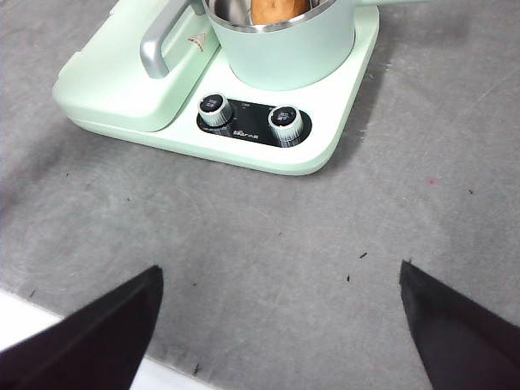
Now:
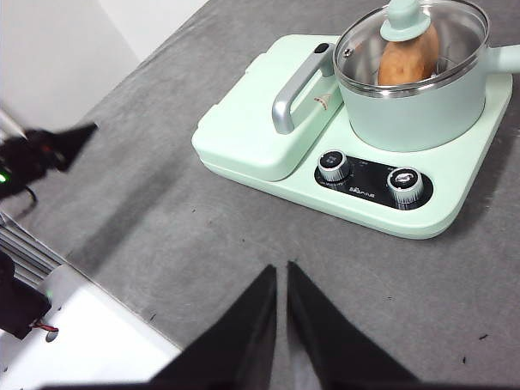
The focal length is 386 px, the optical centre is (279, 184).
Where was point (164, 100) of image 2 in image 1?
[19, 53]
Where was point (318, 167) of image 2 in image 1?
[199, 112]
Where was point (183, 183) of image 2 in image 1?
[51, 145]
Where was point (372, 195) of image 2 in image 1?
[256, 136]
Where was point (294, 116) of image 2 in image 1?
[167, 58]
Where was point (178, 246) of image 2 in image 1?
[53, 215]
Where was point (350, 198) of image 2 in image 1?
[235, 142]
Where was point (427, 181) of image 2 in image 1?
[306, 117]
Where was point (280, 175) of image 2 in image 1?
[159, 125]
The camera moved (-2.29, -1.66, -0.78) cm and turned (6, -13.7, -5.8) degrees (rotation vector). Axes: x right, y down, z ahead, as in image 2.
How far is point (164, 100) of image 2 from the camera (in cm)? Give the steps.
Same point in image 1: (19, 53)
Lens distortion: small
With the camera's turn undone = (19, 53) rotated by (-6, 13.7, 5.8) degrees = (152, 91)
Shift in x = 152 - 164 = -12 px
Pixels from centre = 152 - 279 = -127 px
Depth = (focal length · move right - pixels from centre · move ahead) / shift = (386 · (-2.29) - (-127) · (-0.78)) / (-12) = (-883.94 - 99.06) / (-12) = -983 / (-12) = 81.9 cm
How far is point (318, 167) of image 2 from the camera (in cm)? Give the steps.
Same point in image 1: (199, 112)
Lens distortion: small
With the camera's turn undone = (199, 112) rotated by (-6, 13.7, 5.8) degrees = (298, 151)
Shift in x = 298 - 318 = -20 px
Pixels from centre = 298 - 279 = 19 px
Depth = (focal length · move right - pixels from centre · move ahead) / shift = (386 · (-2.29) - 19 · (-0.78)) / (-20) = (-883.94 - (-14.82)) / (-20) = -869.12 / (-20) = 43.5 cm
